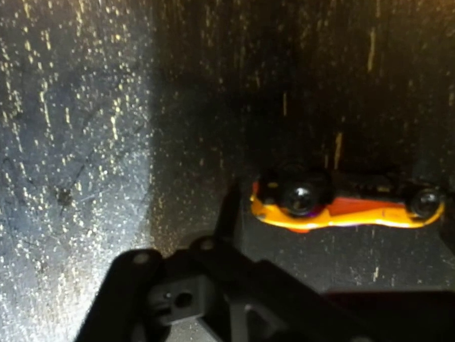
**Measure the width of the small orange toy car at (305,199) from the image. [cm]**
2.1 cm

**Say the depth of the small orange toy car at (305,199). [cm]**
13.2 cm

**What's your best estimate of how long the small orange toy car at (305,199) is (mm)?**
72 mm

